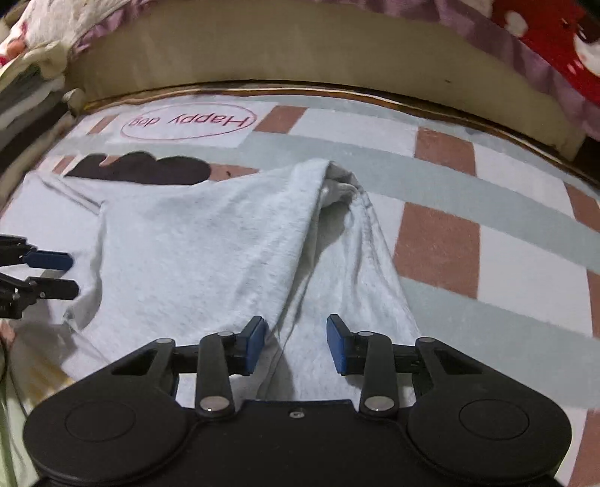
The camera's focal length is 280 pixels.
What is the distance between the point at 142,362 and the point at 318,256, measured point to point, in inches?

Around 4.7 inches

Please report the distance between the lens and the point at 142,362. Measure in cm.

Around 7.7 centimeters

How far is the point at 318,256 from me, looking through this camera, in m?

Around 0.171 meters

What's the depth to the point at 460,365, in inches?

Around 2.9 inches

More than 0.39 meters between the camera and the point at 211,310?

No

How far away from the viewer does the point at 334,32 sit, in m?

Around 0.268 meters

